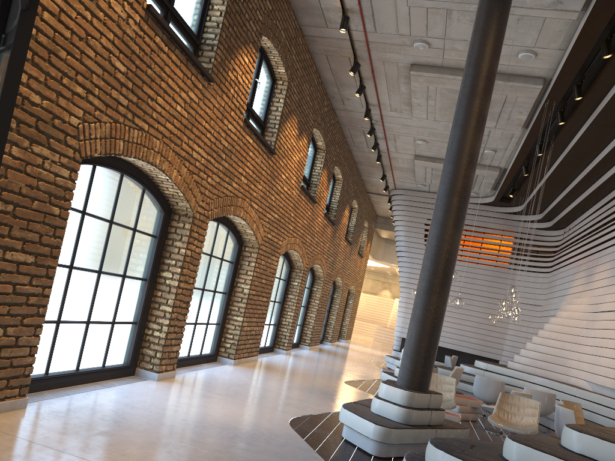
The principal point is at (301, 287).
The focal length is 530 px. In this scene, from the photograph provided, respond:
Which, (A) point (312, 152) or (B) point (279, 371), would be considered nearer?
(B) point (279, 371)

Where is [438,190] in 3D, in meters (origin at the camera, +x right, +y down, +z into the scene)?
(1.61, -1.14, 6.21)

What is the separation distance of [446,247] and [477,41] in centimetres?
244

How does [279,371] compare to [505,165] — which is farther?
[505,165]

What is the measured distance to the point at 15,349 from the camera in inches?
171

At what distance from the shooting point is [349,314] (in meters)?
23.6

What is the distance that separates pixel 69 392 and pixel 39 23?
3430mm

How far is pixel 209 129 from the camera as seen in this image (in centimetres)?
684

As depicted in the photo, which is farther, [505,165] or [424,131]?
[505,165]

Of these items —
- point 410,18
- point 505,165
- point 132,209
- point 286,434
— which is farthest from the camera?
point 505,165

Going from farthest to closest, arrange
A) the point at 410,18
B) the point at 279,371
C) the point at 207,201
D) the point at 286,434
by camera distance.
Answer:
the point at 279,371 > the point at 410,18 > the point at 207,201 > the point at 286,434

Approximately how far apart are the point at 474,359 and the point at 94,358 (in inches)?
585

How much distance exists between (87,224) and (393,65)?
6.97 metres

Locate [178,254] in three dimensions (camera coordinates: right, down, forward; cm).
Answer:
(-161, -43, 692)

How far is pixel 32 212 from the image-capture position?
4.21m

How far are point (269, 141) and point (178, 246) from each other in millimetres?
3345

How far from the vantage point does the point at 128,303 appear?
653cm

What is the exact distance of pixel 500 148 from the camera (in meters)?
13.1

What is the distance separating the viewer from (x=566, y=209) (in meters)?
14.9

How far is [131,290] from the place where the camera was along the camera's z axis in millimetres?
6548

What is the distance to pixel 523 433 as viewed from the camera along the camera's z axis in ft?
23.0

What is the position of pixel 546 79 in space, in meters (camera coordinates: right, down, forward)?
(4.31, -3.66, 9.29)

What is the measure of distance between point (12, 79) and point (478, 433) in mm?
7827
